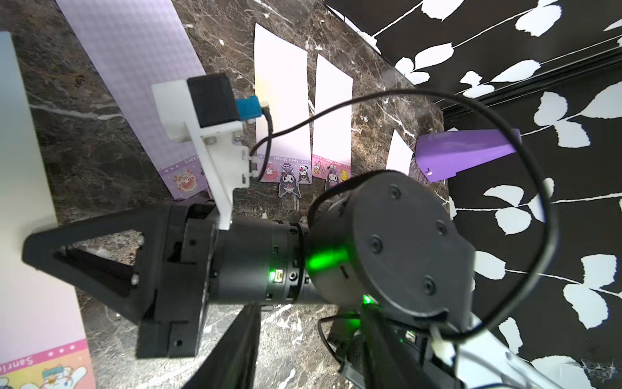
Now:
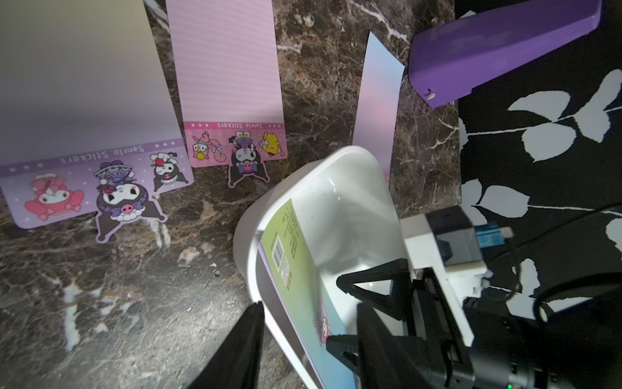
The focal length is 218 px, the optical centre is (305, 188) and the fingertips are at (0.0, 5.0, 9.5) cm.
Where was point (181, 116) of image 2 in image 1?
[312, 151]
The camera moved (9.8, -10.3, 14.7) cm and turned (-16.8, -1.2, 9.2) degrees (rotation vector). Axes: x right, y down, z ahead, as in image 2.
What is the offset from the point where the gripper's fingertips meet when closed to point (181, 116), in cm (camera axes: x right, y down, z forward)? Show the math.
Same point in image 1: (312, 151)
Lens distortion: small
With the camera's turn undone = (312, 151) rotated by (16.8, 1.2, -9.2) degrees = (305, 79)
Disparity in x = 305 - 181 = 124 px
Pixels from centre = 305 - 305 = 0 px
Depth = (focal length * move right - pixels from centre * move ahead) / disparity = (218 * 9.8 - 0 * 14.7) / 124 = (2136.4 - 0) / 124 = 2136.4 / 124 = 17.2 cm
Right of the camera ≈ -9.7 cm
Down from the camera ≈ -5.4 cm
Offset = (right, down, depth) - fingertips = (-9.7, -5.4, 17.2) - (0.0, 5.0, 9.5) = (-9.7, -10.4, 7.7) cm
Would closing now pinch that exact spot? no
